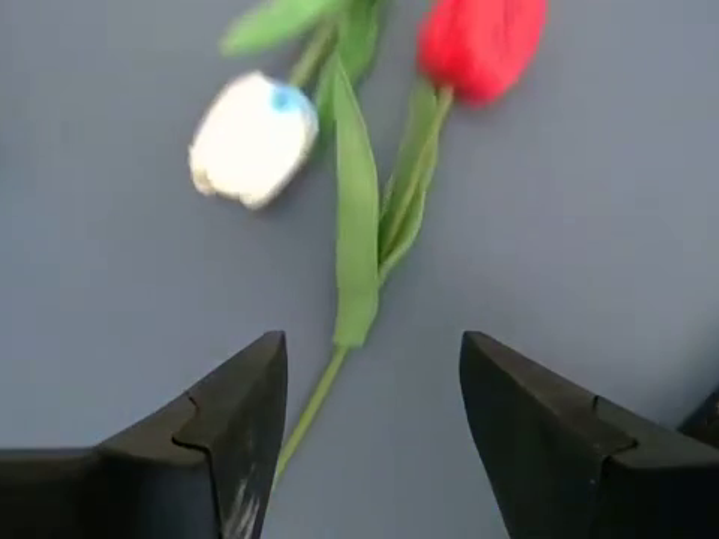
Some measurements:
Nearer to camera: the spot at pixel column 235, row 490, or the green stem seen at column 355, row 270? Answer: the spot at pixel column 235, row 490
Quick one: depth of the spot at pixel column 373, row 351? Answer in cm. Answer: roughly 20.5 centimetres
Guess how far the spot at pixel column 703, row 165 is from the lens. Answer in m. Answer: roughly 0.180 metres
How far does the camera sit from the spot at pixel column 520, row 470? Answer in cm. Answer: roughly 8.0 centimetres
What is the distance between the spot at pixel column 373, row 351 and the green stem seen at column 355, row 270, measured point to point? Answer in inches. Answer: roughly 1.4 inches
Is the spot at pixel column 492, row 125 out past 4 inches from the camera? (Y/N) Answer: Y
